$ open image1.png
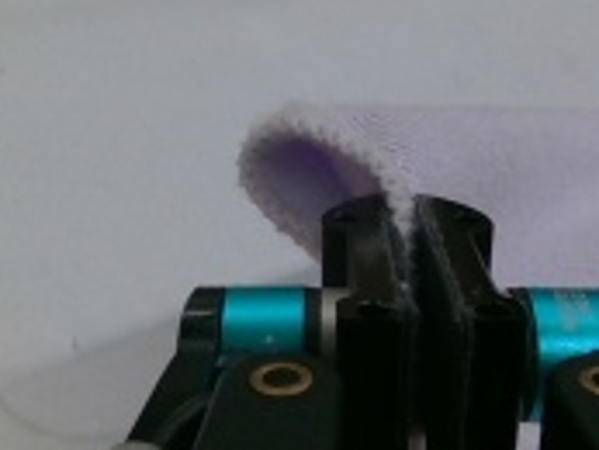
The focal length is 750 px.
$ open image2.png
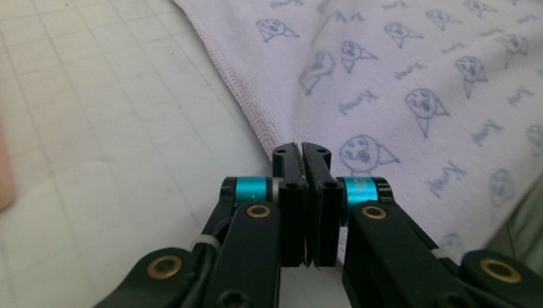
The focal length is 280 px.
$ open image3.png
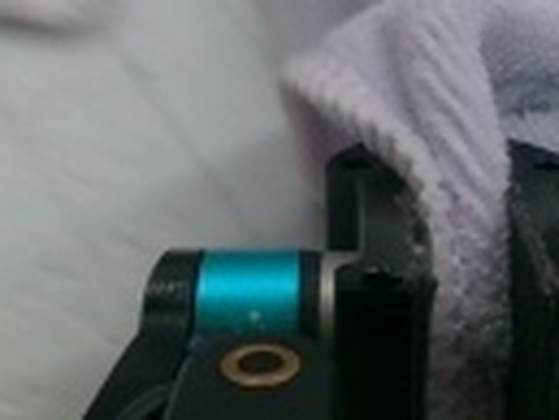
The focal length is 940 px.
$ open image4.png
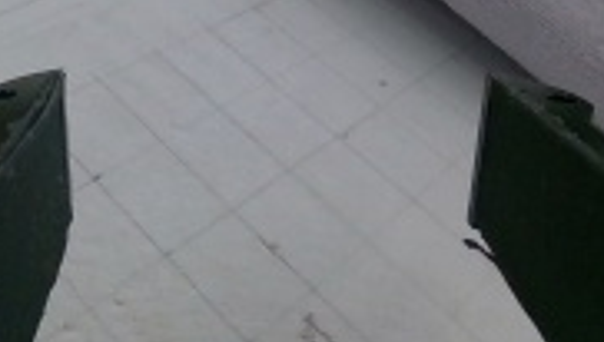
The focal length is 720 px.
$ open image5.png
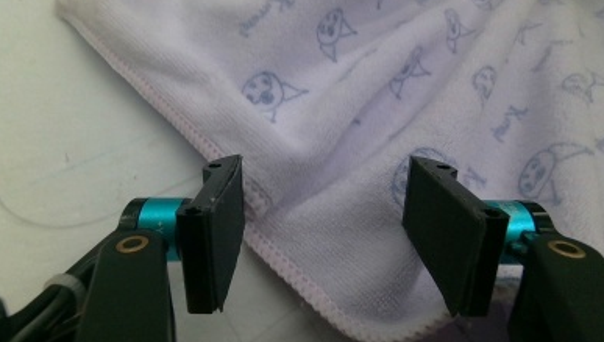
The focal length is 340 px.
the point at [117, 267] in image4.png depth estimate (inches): 5.6
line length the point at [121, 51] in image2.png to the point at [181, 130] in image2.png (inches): 2.6
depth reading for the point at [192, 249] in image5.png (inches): 2.7
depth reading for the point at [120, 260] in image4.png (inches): 5.7
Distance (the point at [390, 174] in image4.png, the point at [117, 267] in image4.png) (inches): 2.9
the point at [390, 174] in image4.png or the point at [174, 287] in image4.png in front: point at [174, 287] in image4.png
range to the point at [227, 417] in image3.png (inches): 2.6
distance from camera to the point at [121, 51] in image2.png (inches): 6.1
